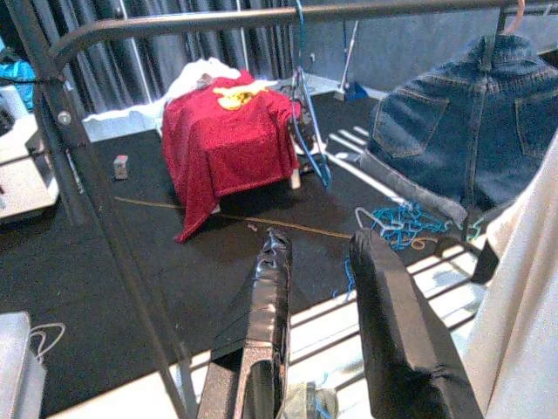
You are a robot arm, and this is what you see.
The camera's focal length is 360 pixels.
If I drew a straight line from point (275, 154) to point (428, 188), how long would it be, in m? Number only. 1.014
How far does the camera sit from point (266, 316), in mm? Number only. 69
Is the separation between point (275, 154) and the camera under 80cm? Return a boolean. false
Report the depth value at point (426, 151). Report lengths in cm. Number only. 62.0
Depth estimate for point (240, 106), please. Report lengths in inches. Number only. 66.0
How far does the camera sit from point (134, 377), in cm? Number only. 105.0
